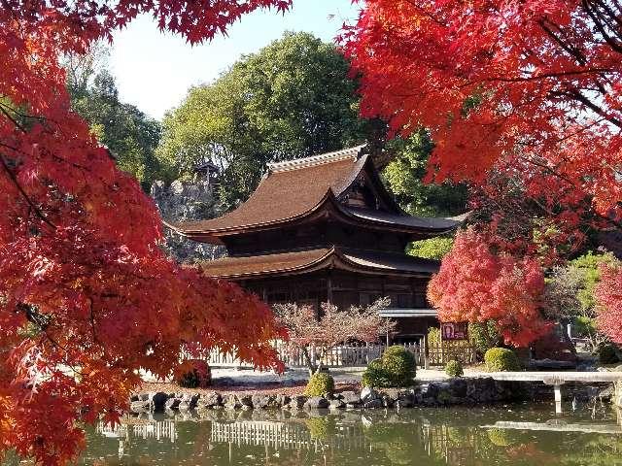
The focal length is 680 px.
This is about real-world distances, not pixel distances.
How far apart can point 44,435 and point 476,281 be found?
15637 millimetres

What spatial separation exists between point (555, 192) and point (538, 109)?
4114 mm

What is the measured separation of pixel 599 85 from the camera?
572 centimetres

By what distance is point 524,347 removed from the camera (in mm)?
18781

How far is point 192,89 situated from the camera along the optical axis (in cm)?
4378

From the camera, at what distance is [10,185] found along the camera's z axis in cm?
484

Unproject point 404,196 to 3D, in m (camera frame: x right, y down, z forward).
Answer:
(5.17, -2.01, 37.38)

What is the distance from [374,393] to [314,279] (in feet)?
28.0

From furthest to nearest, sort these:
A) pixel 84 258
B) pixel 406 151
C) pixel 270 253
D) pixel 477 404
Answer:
1. pixel 406 151
2. pixel 270 253
3. pixel 477 404
4. pixel 84 258

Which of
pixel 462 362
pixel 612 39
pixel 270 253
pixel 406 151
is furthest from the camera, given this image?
pixel 406 151

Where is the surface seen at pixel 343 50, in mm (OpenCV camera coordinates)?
(279, -1560, 5801)

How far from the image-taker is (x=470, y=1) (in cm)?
479

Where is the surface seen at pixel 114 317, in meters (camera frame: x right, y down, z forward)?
(-1.28, 0.55, 4.41)

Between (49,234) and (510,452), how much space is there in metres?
7.98

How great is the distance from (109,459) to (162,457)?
2.58ft

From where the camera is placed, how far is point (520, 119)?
5934mm

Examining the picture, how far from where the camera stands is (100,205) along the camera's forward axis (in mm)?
4203

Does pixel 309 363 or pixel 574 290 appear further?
pixel 574 290

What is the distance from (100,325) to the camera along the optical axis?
4.44m

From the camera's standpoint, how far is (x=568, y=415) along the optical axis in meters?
13.9

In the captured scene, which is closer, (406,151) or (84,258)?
(84,258)

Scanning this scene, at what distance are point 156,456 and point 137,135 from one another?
38771mm

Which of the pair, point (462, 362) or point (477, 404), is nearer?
point (477, 404)
